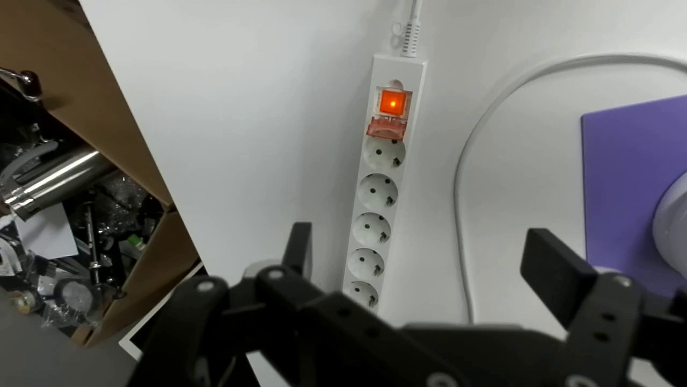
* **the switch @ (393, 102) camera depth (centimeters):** 34.8
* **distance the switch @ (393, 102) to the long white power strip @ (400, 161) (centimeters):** 5.5
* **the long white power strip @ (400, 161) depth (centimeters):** 36.9
